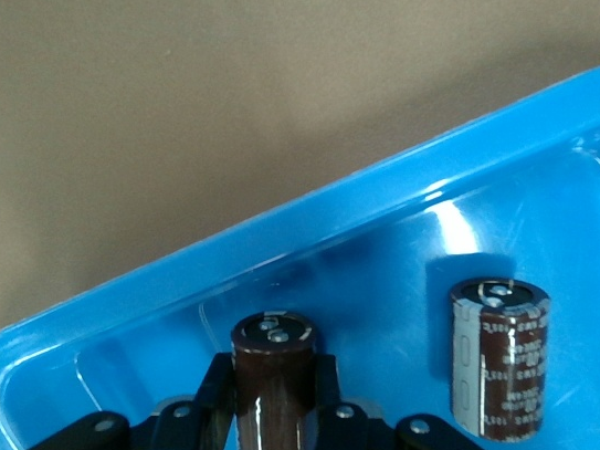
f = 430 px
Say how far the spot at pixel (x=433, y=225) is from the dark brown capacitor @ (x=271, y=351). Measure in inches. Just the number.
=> 2.7
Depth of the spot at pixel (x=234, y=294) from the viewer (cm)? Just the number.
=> 16.2
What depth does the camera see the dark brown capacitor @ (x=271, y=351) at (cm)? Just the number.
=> 13.7
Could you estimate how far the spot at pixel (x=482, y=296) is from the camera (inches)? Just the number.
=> 5.4
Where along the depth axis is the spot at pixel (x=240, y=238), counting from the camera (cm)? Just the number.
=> 12.3
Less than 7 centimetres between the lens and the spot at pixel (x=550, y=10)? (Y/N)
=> N
